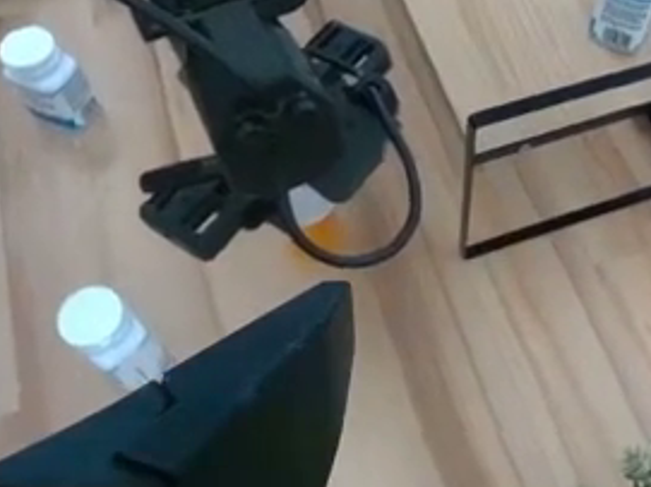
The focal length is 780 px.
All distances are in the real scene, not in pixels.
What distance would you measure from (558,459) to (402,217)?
0.218 meters

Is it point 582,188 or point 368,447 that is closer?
point 368,447

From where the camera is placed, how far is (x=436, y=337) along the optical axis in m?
0.578

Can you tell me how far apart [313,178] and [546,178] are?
29.8cm

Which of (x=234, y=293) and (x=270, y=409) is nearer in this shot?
(x=270, y=409)

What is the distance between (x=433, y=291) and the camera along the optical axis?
59.4cm

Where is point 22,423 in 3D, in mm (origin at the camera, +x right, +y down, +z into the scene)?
(-196, 119, 587)

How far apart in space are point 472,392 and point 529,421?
45 millimetres

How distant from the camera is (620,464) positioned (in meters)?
0.522

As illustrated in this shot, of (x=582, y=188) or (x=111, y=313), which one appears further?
(x=582, y=188)

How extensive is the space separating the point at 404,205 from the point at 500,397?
0.171 m

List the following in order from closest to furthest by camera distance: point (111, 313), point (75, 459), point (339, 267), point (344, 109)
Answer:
1. point (75, 459)
2. point (344, 109)
3. point (111, 313)
4. point (339, 267)

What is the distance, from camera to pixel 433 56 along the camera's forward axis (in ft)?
1.680

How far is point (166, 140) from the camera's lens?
0.680m

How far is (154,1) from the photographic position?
0.368 meters

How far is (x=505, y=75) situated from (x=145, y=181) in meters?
0.233

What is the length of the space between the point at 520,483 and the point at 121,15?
533mm

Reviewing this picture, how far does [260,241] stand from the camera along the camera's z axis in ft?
2.061

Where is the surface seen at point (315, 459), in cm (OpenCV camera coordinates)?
(-0.1, 2.5, 9.4)

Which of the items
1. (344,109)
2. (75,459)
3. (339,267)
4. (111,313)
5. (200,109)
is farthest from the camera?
(339,267)

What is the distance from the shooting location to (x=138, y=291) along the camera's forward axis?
2.038ft

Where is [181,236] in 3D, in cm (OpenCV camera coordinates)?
(-7.7, -0.5, 46.6)

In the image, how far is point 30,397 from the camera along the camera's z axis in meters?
0.595
